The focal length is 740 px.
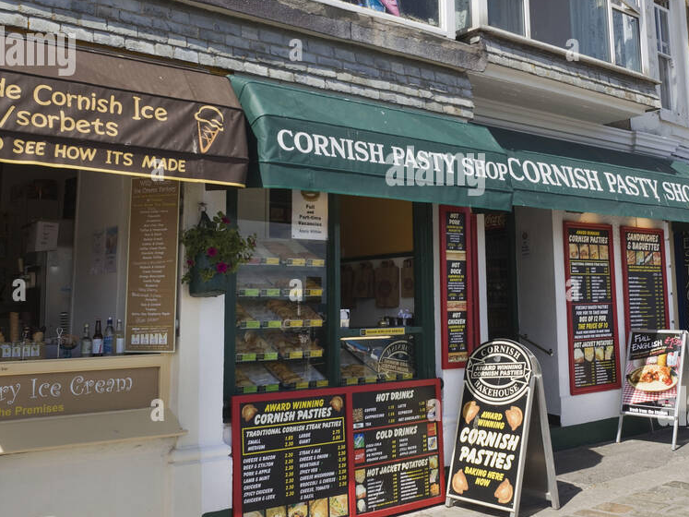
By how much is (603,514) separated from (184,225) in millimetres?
4156

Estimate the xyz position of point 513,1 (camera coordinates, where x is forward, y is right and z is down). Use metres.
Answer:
(7.87, 1.86, -2.83)

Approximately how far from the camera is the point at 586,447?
8828mm

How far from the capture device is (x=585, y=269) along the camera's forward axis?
9.22 metres

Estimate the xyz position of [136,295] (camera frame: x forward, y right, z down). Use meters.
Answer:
(5.95, -1.57, 0.28)

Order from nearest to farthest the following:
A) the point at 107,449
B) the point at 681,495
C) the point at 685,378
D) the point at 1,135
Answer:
1. the point at 1,135
2. the point at 107,449
3. the point at 681,495
4. the point at 685,378

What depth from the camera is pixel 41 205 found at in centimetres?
752

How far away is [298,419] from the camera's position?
608cm

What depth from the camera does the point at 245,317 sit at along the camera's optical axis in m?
6.21

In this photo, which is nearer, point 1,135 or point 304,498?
point 1,135

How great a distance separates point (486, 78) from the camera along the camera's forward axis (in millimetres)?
7682

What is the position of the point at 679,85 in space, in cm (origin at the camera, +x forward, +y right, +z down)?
(1167, 558, -288)

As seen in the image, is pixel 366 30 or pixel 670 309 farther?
pixel 670 309

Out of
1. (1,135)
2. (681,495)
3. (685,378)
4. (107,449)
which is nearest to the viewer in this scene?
(1,135)

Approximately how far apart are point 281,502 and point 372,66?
3.82m

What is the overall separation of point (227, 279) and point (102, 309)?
3.96ft

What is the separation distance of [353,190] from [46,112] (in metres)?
2.22

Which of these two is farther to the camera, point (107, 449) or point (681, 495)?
point (681, 495)

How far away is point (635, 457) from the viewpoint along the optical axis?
824cm

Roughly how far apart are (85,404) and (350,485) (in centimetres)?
219

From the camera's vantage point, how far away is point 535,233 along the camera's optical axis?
9168 millimetres

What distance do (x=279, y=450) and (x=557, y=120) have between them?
5538mm

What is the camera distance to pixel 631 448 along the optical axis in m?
8.72
